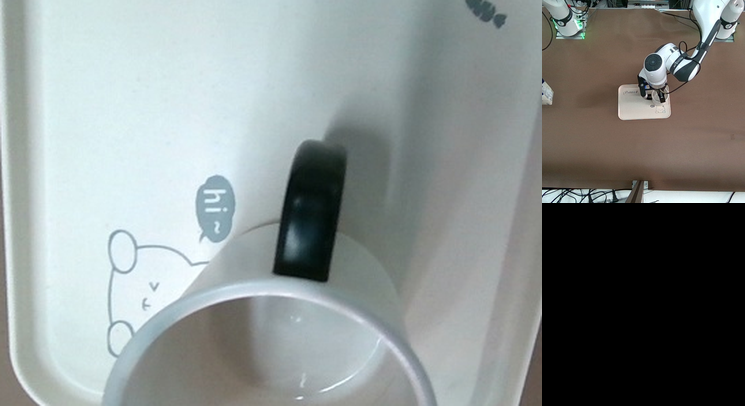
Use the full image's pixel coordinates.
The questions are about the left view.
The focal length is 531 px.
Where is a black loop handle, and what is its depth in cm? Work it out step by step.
Pixel: (311, 207)
Opposite edges: (282, 205), (339, 215)
Size in the image = √((339 − 282)² + (215 − 205)²) = 58 px
Physical size ≈ 1.6 cm
Depth = focal length × physical size ÷ size in the image = 531 × 1.6 ÷ 58 = 14.6 cm
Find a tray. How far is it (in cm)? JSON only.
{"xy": [155, 71], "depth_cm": 20.8}
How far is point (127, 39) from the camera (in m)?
0.204
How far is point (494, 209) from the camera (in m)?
0.222
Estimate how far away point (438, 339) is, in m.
0.235
